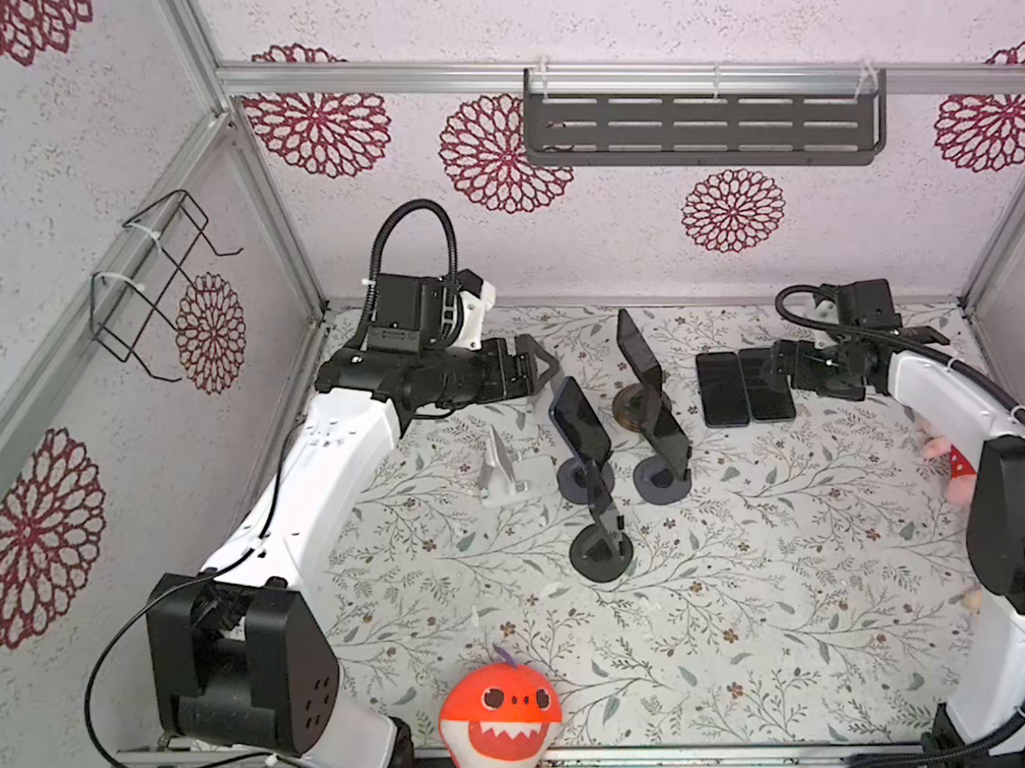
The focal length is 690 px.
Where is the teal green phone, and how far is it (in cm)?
(723, 398), 110.0 cm
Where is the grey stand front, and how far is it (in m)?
(598, 552), 0.903 m
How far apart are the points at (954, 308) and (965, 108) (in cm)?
36.7
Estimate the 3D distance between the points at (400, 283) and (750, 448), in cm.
60.9
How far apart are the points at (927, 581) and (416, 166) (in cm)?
94.6
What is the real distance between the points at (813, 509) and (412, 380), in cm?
62.7
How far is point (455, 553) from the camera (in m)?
0.939
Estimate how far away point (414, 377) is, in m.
0.603
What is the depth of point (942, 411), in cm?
64.1
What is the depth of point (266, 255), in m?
1.141
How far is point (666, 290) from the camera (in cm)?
127.0
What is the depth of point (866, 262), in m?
1.230
